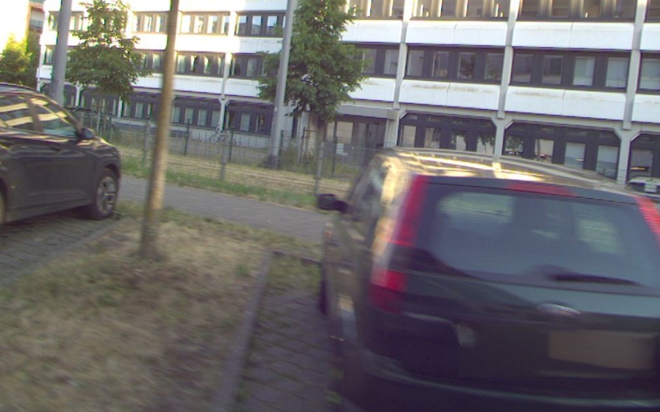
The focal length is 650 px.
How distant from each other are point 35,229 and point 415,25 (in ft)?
97.4

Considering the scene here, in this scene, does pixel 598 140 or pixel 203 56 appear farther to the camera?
pixel 203 56

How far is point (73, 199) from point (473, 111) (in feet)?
90.5

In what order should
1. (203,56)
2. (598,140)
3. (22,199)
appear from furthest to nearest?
(203,56) → (598,140) → (22,199)

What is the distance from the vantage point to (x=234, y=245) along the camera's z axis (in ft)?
25.4

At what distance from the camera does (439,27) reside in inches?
1330

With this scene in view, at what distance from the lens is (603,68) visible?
29.6 meters

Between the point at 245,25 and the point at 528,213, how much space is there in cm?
4916

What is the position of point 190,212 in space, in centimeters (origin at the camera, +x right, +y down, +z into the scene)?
(-203, 8, 965)

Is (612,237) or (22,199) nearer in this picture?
(612,237)

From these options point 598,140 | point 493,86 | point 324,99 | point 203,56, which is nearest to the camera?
point 324,99

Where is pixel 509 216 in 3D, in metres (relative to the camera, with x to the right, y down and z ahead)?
(0.75, 0.04, 2.66)

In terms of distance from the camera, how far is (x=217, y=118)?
2033 inches

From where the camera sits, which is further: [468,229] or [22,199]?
[22,199]

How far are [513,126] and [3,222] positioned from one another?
94.4ft

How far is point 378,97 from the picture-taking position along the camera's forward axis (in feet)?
117

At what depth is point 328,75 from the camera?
2787 centimetres

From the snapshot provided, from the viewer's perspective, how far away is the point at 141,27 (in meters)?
56.0

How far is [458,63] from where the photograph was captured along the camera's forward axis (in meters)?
33.6

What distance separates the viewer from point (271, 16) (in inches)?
1898

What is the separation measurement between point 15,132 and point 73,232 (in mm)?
1597

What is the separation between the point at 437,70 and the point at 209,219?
3150 cm

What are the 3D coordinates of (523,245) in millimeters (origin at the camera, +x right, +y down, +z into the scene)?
(818, 157, 2709)
